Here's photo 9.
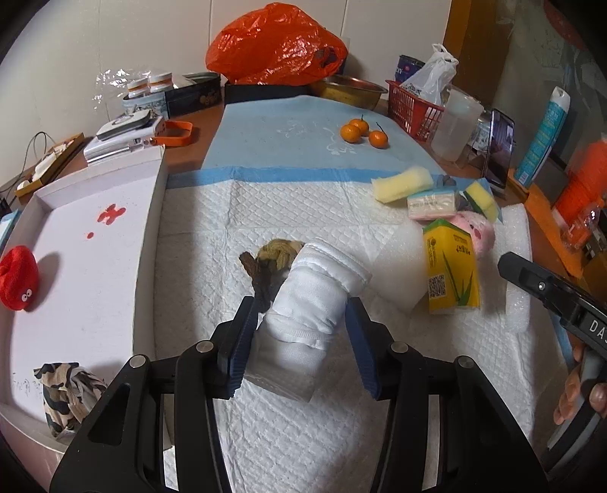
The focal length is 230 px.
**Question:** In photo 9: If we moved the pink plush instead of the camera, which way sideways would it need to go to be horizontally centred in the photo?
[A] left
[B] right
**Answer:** A

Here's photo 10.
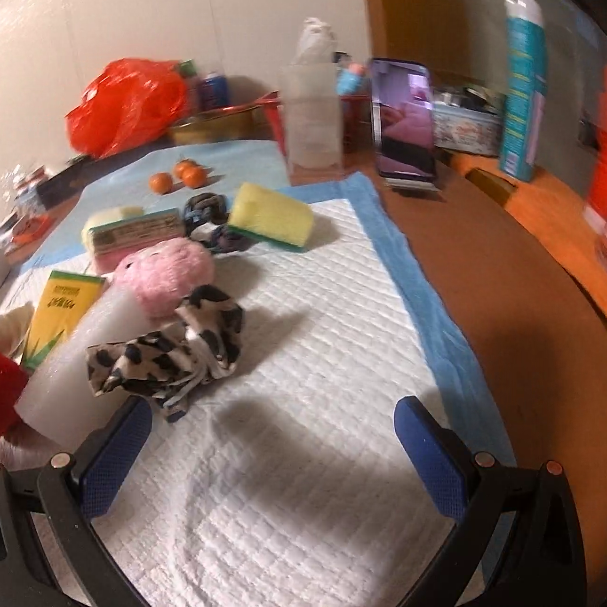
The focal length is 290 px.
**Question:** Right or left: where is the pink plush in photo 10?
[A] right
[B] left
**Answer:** B

